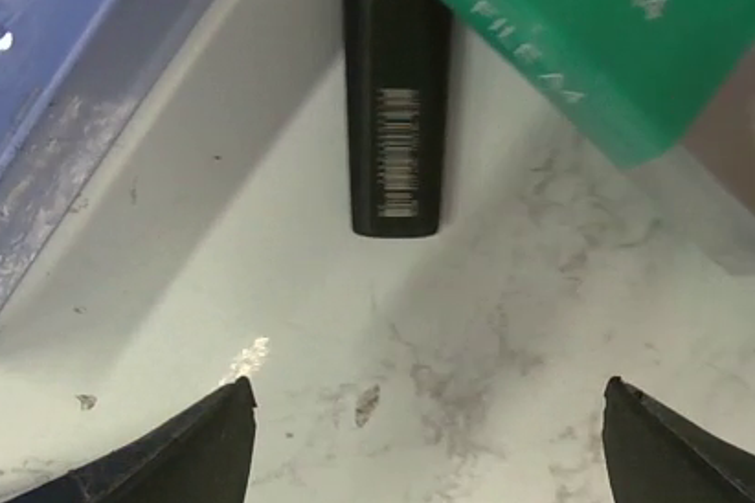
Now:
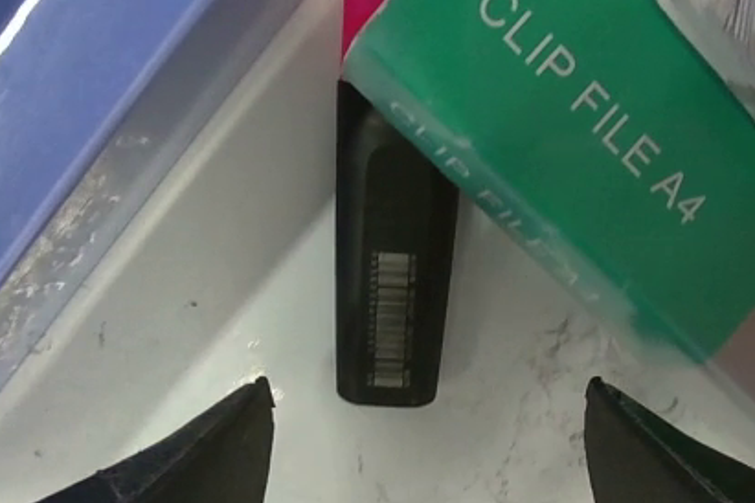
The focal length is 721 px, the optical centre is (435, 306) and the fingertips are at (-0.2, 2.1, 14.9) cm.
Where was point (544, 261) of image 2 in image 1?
[530, 70]
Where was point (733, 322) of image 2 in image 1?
[695, 110]
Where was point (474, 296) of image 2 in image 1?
[469, 123]
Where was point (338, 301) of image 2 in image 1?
[350, 139]
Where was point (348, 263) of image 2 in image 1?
[357, 100]
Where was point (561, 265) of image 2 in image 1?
[546, 68]
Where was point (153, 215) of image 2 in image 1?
[179, 72]
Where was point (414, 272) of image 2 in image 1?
[417, 106]
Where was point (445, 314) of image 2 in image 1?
[444, 142]
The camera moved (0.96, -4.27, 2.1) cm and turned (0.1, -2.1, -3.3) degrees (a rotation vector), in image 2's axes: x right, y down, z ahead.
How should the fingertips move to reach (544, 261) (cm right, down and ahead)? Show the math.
Same point in image 1: (530, 70)
Lens distortion: small
With the camera's turn undone = (530, 70) rotated by (-0.1, 2.1, 3.3) degrees = (570, 77)
Disparity in y = 77 - 261 = -184 px
Pixels from centre = 77 - 306 = -229 px
Depth = (focal length * move down - pixels from centre * move ahead) / disparity = (721 * (-4.27) - (-229) * 2.1) / (-184) = (-3078.67 - (-480.9)) / (-184) = -2597.77 / (-184) = 14.1 cm
Right of the camera = (x - centre x) * depth / focal length = (544 - 435) * 14.1 / 721 = 2.1 cm
Down from the camera = (y - centre y) * depth / focal length = (261 - 306) * 14.1 / 721 = -0.9 cm
Offset = (right, down, depth) - fingertips = (2.1, -0.9, 14.1) - (-0.2, 2.1, 14.9) = (2.3, -3.0, -0.8) cm
Would closing now pinch that exact spot? no
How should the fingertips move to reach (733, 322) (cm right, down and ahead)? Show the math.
Same point in image 1: (695, 110)
Lens distortion: small
With the camera's turn undone = (695, 110) rotated by (-0.1, 2.1, 3.3) degrees = (736, 125)
Disparity in y = 125 - 322 = -197 px
Pixels from centre = 125 - 306 = -181 px
Depth = (focal length * move down - pixels from centre * move ahead) / disparity = (721 * (-4.27) - (-181) * 2.1) / (-197) = (-3078.67 - (-380.1)) / (-197) = -2698.57 / (-197) = 13.7 cm
Right of the camera = (x - centre x) * depth / focal length = (733 - 435) * 13.7 / 721 = 5.7 cm
Down from the camera = (y - centre y) * depth / focal length = (322 - 306) * 13.7 / 721 = 0.3 cm
Offset = (right, down, depth) - fingertips = (5.7, 0.3, 13.7) - (-0.2, 2.1, 14.9) = (5.9, -1.8, -1.2) cm
Would closing now pinch that exact spot? no
